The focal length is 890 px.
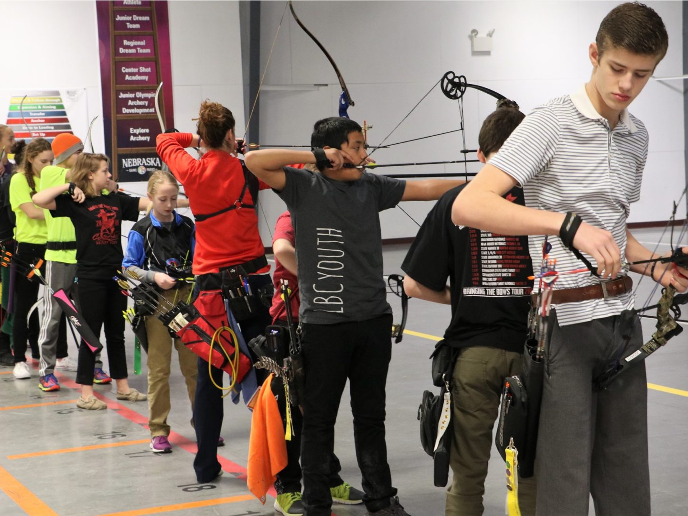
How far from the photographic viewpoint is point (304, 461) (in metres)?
3.29

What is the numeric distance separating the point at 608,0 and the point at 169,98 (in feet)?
26.0

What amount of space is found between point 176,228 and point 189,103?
9.25 metres

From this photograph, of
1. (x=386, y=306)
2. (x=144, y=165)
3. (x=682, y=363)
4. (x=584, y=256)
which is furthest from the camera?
(x=144, y=165)

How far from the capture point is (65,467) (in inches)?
175

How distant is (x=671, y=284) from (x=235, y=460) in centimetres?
281

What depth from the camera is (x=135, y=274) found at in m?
4.72

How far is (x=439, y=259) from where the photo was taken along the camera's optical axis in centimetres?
290

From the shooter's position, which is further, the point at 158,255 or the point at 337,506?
the point at 158,255

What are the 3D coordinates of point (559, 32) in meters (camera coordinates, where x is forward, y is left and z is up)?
(15.46, -3.77, 3.94)

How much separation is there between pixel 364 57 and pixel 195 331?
11.2m

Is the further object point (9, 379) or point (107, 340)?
point (9, 379)

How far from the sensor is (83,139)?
1304cm

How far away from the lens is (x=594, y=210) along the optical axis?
76.8 inches

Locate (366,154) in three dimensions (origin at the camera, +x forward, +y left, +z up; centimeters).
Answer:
(346, -9, 40)

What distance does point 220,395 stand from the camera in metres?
3.99

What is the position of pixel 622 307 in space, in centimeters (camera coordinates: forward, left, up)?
(201, -64, -11)

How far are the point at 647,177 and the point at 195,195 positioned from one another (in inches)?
541

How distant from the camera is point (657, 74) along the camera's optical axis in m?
15.7

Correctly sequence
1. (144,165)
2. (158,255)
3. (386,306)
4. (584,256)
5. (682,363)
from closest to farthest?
(584,256) → (386,306) → (158,255) → (682,363) → (144,165)

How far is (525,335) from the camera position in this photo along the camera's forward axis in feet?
9.16

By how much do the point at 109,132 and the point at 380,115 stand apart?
4290 millimetres

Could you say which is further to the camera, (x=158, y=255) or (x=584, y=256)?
(x=158, y=255)
